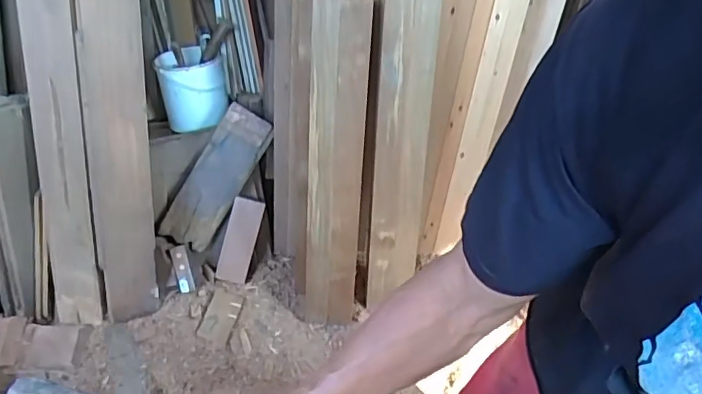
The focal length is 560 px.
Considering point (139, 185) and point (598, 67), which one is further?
point (139, 185)

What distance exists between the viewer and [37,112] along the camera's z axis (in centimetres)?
114.2

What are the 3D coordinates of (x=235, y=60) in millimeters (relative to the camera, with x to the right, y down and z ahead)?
(-312, -368, 1509)

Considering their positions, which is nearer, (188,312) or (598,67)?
(598,67)

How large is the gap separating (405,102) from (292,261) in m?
0.527

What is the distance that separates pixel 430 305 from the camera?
47.0 centimetres

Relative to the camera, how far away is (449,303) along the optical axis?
0.466 meters

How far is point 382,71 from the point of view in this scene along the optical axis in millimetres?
1171

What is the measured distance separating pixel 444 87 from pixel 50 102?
0.841 m

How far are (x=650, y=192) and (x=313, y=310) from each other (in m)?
1.161

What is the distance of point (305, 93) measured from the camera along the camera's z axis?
3.984 feet

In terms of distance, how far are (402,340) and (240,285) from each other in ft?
3.341

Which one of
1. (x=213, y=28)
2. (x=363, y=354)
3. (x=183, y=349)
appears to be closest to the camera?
(x=363, y=354)

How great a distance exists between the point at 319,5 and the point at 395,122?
0.307 m

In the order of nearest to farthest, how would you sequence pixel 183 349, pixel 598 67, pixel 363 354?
pixel 598 67, pixel 363 354, pixel 183 349

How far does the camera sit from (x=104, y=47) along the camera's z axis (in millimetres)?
1084

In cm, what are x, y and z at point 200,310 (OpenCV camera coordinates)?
(-37.2, 28.1, 138.4)

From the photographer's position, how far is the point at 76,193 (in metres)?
1.261

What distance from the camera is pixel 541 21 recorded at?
48.40 inches

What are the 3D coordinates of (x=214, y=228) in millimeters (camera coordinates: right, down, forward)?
(-358, 83, 1466)

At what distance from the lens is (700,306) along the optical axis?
29.8 cm

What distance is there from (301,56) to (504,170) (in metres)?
0.851
